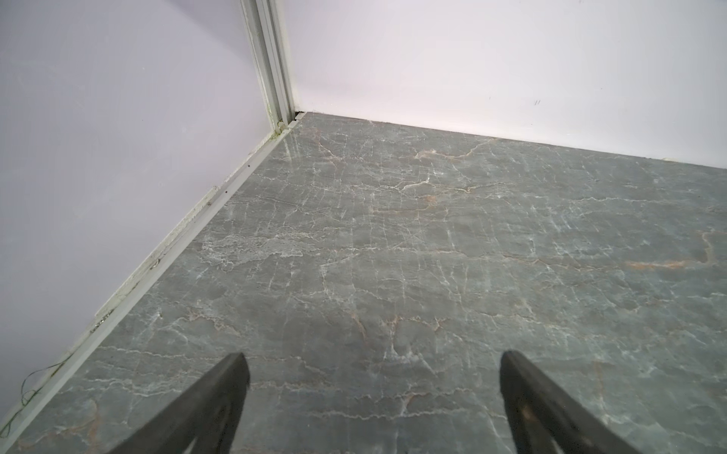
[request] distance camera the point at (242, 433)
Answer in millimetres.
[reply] about 150 millimeters
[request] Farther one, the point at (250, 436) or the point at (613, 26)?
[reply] the point at (613, 26)
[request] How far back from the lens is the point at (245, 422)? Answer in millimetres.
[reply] about 153 millimeters
